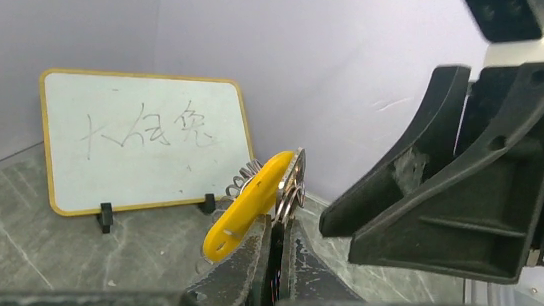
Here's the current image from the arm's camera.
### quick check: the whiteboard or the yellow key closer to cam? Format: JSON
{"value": "yellow key"}

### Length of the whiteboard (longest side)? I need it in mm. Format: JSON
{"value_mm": 300}

